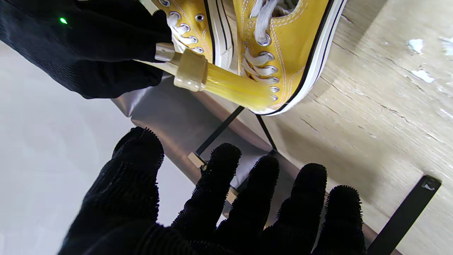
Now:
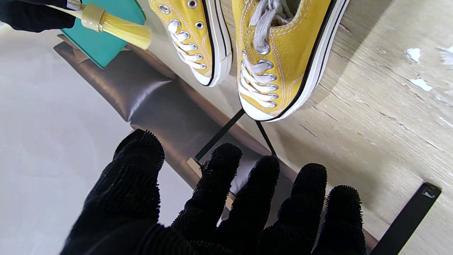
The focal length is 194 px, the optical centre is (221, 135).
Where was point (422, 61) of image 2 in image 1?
[424, 52]
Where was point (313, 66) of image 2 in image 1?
[314, 58]
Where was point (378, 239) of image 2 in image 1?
[377, 232]
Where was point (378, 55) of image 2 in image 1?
[380, 47]
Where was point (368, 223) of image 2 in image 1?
[368, 216]
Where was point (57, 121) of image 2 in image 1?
[58, 116]
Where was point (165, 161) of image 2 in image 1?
[166, 157]
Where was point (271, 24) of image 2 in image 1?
[273, 15]
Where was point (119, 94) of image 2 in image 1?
hidden
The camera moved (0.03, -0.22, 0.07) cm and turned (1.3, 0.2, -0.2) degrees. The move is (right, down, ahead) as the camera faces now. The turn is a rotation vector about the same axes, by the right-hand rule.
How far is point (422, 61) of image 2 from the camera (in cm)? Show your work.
Same point in image 1: (424, 52)
Lens distortion: too large to triangulate
Depth ≈ 11.7 cm
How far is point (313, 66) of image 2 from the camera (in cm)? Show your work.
Same point in image 1: (314, 58)
Lens distortion: small
Corrected for the turn = (314, 58) rotated by (-1.3, -0.2, 0.2) degrees = (313, 63)
Shift in y = 63 − 66 = -3 px, too small to triangulate
Depth ≈ 15.2 cm
